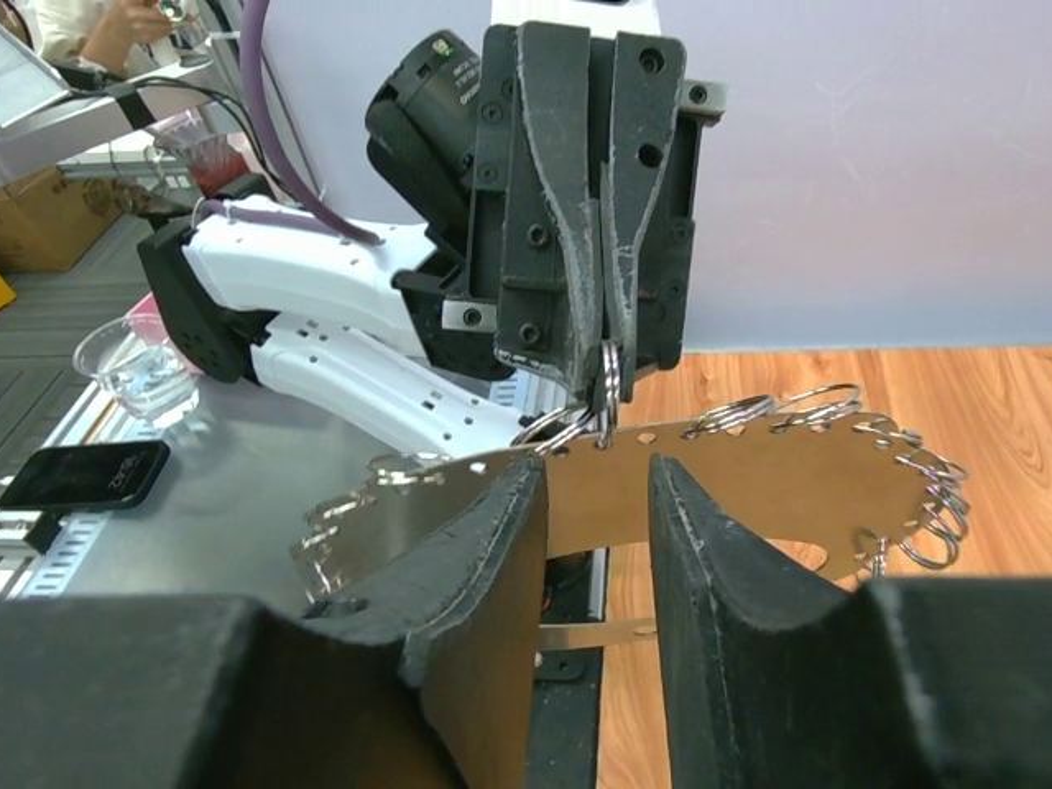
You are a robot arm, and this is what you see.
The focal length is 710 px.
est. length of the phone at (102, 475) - 14.6 cm.
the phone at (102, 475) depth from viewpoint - 66.9 cm.
